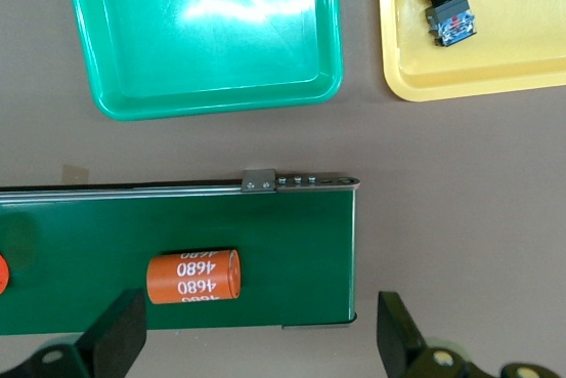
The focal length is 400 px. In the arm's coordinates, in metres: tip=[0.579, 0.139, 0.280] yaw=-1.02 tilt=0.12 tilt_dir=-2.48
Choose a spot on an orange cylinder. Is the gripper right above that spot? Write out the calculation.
Orange cylinder: pixel (191, 276)
Going straight down, the gripper lands at: (275, 152)
Offset right in the picture ~ -0.080 m
Offset up in the picture ~ -0.098 m
Picture right, in the arm's axes = (cos(yaw), sin(yaw)) = (cos(-1.02), sin(-1.02)) = (0.523, -0.852)
Picture up, in the arm's axes = (-sin(yaw), cos(yaw)) = (0.852, 0.523)
Move = offset right * picture right + offset up * picture up = -0.080 * (0.523, -0.852) + (-0.098) * (0.852, 0.523) = (-0.125, 0.017) m
Target = tip + move = (0.579, 0.139) + (-0.125, 0.017) = (0.454, 0.156) m
Length of the move = sqrt((-0.125)**2 + 0.017**2) = 0.126 m
Lined up (within 0.02 m)? 0.126 >= 0.02, so no
